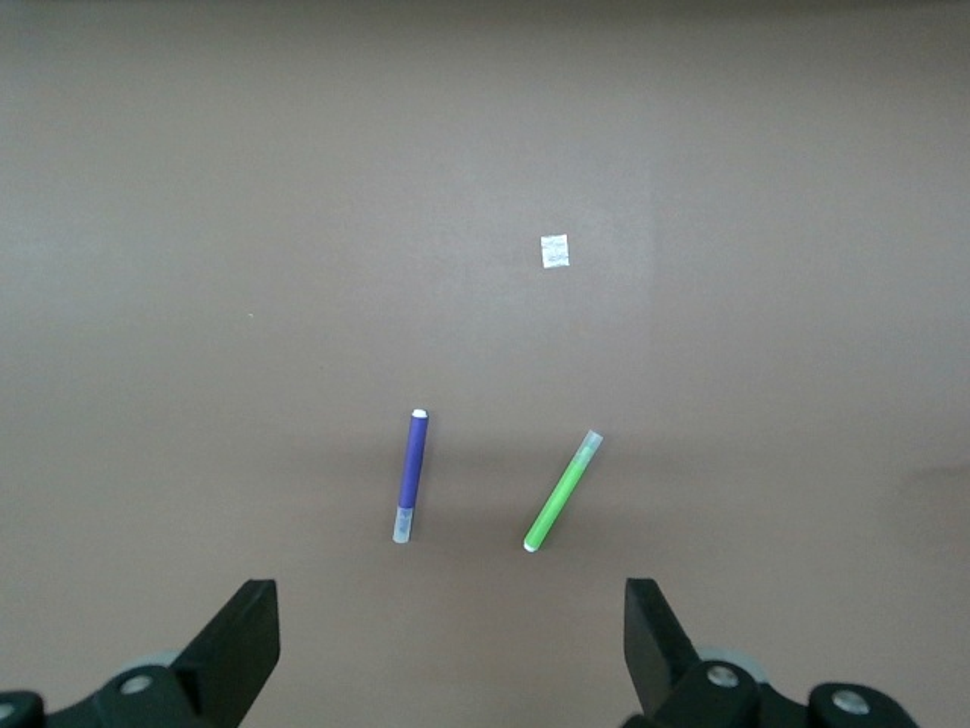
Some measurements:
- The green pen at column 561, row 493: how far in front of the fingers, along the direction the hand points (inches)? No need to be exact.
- approximately 15 inches
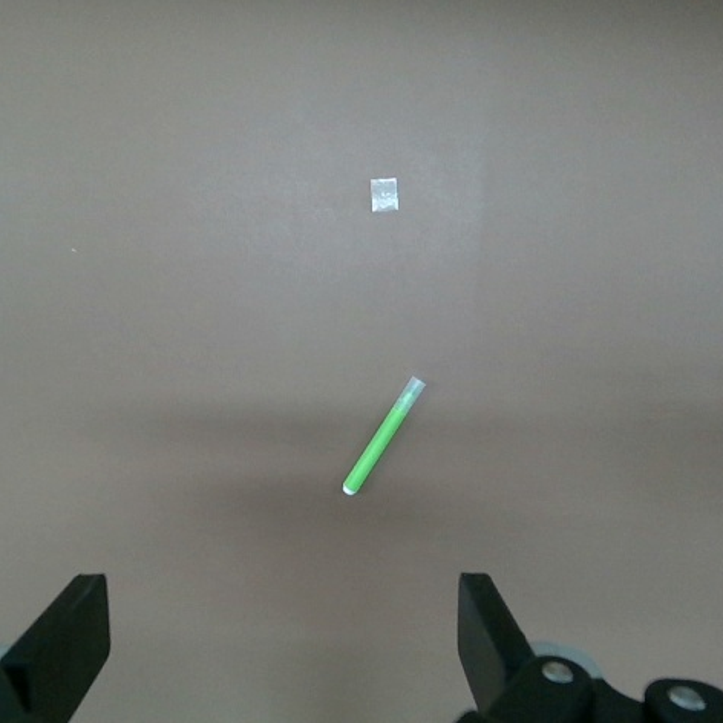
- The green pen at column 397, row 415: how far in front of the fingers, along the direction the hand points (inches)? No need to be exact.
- approximately 16 inches
